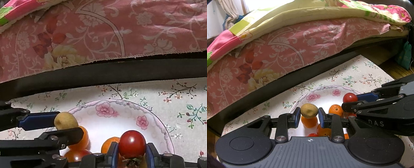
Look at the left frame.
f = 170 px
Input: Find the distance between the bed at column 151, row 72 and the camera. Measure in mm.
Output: 256
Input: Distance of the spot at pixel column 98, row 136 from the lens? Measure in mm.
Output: 214
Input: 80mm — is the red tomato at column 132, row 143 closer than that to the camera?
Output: no
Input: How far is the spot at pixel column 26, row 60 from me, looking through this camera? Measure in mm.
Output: 323
